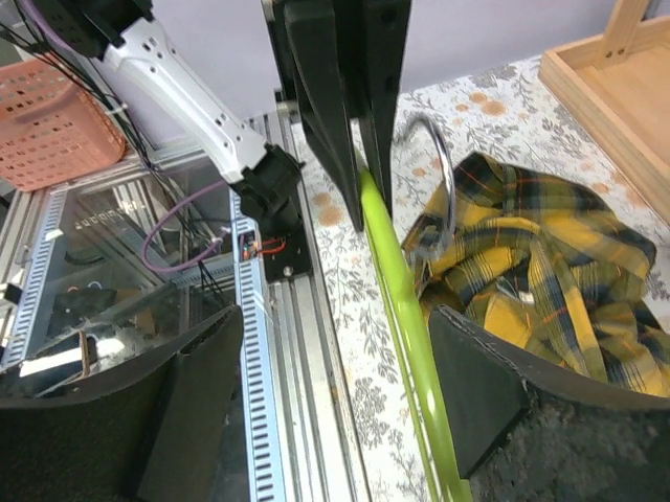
Q1. Say the depth of point x=219, y=179. Measure in centimetres. Round it. Leave out the unit.
A1. 77

Q2. Say the depth of point x=252, y=314. Measure in centimetres. Round it. Leave out the unit.
A2. 58

Q3. Say the depth of point x=121, y=26. Measure in centimetres. Round it. Leave out the unit.
A3. 42

Q4. Say the depth of point x=612, y=231. Measure in centimetres. Round it. Leave out the unit.
A4. 49

Q5. Say the depth of point x=559, y=404. Measure in centimetres. Round it. Leave out the unit.
A5. 6

Q6. Say the depth of point x=105, y=128. Measure in centimetres. Round it. Leave out the unit.
A6. 77

Q7. What is the distance between the camera and point x=544, y=342 in centimetres? Round it. Leave out the unit.
A7. 36

